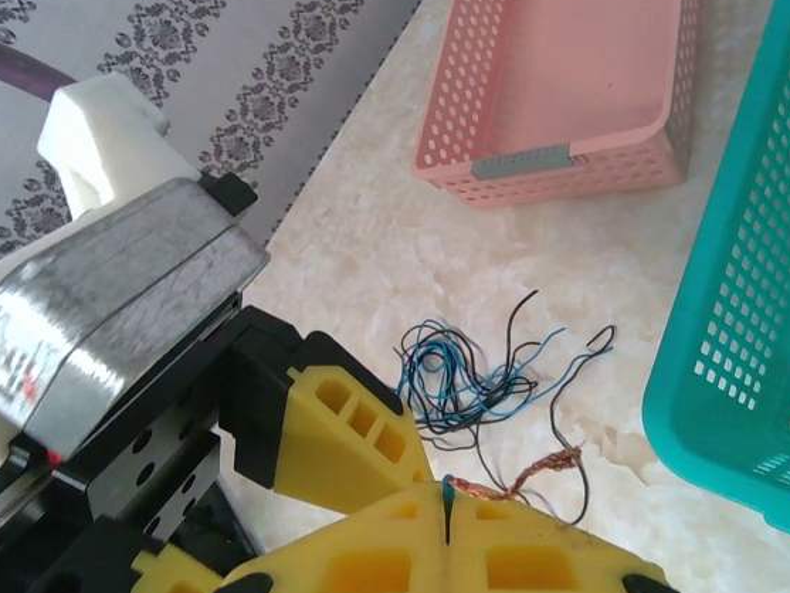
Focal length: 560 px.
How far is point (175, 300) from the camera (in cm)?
9.4
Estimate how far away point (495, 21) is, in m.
0.556
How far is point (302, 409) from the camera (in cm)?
16.2
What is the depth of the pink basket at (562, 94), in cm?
46.4
